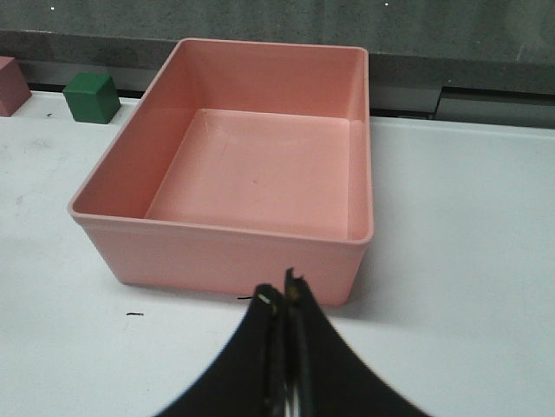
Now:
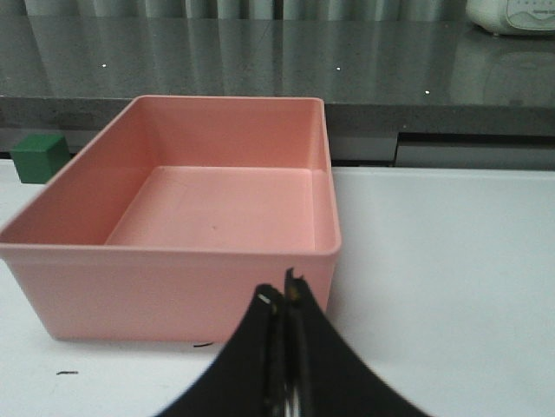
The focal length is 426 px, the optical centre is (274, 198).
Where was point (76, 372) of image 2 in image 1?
[142, 314]
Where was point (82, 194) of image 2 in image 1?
[137, 152]
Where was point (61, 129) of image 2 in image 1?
[106, 66]
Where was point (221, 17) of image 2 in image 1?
out of view
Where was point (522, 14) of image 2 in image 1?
out of view
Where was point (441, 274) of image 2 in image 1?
[465, 241]
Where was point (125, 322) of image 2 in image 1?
[181, 276]
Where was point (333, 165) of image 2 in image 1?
[372, 116]
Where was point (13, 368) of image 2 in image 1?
[90, 307]
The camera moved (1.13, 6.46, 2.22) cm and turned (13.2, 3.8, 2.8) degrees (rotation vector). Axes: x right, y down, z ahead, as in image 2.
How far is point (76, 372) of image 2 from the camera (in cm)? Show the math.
Same point in image 1: (142, 314)
Lens distortion: small
With the camera's turn undone = (142, 314) rotated by (-13.2, -3.8, -2.8) degrees = (104, 441)
Disparity in y = 441 − 372 = 69 px
Pixels from centre = 441 − 198 = 243 px
Depth = (focal length × move down − pixels from centre × move ahead) ÷ disparity = (426 × 6.46 − 243 × 2.22) ÷ 69 = (2751.96 − 539.46) ÷ 69 = 2212.5 ÷ 69 = 32.1 cm
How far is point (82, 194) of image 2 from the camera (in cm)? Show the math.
Same point in image 1: (137, 152)
Lens distortion: small
With the camera's turn undone = (137, 152) rotated by (-13.2, -3.8, -2.8) degrees = (105, 258)
Disparity in y = 258 − 194 = 64 px
Pixels from centre = 258 − 198 = 60 px
Depth = (focal length × move down − pixels from centre × move ahead) ÷ disparity = (426 × 6.46 − 60 × 2.22) ÷ 64 = (2751.96 − 133.2) ÷ 64 = 2618.76 ÷ 64 = 40.9 cm
